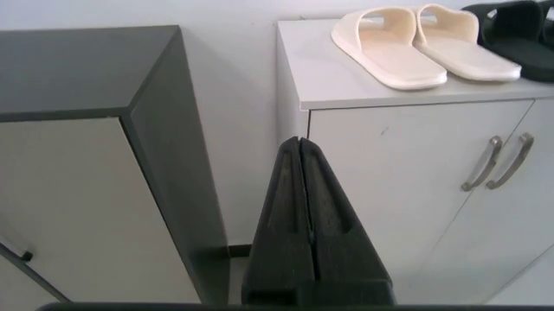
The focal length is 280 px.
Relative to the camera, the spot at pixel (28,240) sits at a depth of 491 millimetres.
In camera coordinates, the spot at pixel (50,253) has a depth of 521 millimetres.
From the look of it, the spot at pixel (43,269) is 547 millimetres from the camera.
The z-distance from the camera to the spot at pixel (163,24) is 578 millimetres.
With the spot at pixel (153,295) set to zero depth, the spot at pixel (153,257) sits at -98 millimetres.
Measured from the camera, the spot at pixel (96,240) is 520 millimetres away.
